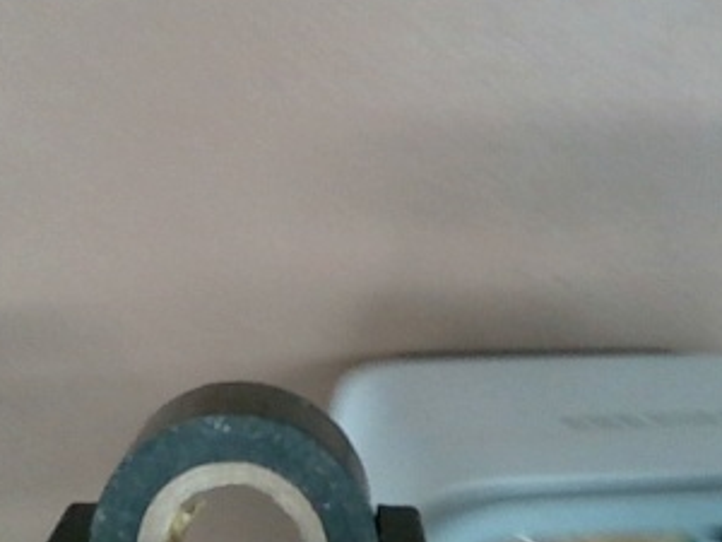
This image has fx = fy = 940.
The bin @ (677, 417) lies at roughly 24.6cm from the camera.
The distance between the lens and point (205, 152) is 27.8cm.
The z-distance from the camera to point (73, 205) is 27.4cm.
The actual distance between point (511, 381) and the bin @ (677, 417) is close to 5.0cm.
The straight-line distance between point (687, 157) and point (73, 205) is 19.4cm.
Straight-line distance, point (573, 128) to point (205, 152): 11.6cm.
